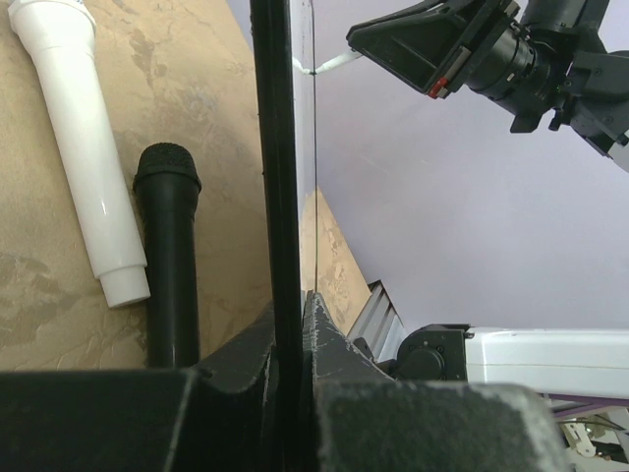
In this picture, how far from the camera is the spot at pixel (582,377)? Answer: Estimated at 32.1 centimetres.
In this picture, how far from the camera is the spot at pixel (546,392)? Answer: Estimated at 33.2 centimetres.
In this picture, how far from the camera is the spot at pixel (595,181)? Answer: Estimated at 55.8 centimetres.
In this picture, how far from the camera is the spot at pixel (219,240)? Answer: Estimated at 36.4 centimetres.
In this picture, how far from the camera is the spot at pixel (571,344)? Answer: Estimated at 32.7 centimetres.
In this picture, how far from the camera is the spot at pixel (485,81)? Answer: Estimated at 34.9 centimetres.
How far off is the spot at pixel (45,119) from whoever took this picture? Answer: It's about 25.5 centimetres away.
